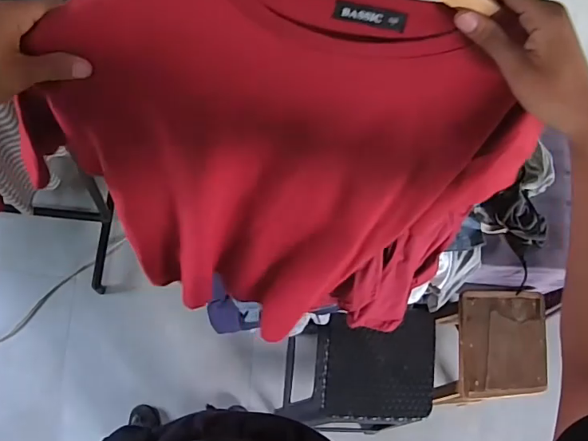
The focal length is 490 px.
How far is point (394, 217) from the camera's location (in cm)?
54.5

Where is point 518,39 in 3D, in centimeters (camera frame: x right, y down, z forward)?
(15.9, -12.2, 30.0)

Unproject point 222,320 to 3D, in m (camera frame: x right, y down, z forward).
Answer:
(-0.142, 0.204, 0.977)

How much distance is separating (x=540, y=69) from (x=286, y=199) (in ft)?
1.031

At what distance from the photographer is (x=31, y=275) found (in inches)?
56.57

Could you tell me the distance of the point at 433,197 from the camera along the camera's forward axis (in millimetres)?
505

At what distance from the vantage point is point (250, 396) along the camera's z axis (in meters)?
1.433

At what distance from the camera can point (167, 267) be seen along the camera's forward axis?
74.2cm

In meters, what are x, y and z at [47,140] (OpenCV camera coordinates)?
(-0.259, -0.083, 0.466)

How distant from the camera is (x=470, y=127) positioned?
16.11 inches

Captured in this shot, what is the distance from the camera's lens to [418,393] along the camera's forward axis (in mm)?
1082

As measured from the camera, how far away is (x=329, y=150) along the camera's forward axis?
456 mm

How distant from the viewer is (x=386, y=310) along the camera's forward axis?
936mm
